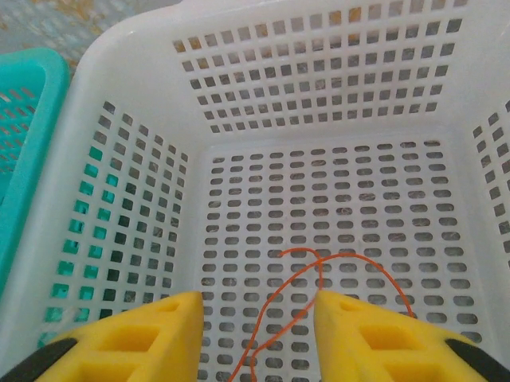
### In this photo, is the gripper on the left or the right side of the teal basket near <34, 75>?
Right.

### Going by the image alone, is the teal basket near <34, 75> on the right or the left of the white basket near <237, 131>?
Left.

